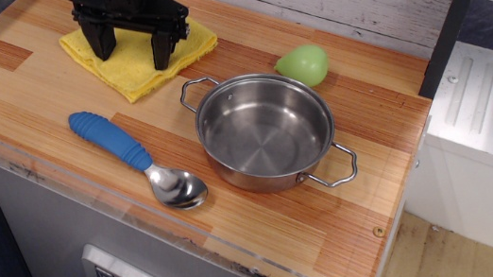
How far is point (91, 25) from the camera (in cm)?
47.9
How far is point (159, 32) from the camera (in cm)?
46.5
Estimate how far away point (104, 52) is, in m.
0.51
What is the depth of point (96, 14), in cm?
48.4
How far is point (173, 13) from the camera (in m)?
0.46
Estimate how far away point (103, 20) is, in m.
0.48
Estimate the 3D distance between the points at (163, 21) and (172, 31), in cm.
1.1
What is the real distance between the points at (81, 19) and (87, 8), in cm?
1.0
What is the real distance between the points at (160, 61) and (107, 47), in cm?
5.6
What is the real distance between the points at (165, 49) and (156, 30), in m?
0.02
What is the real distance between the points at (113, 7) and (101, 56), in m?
0.07
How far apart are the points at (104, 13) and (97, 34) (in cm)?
1.9
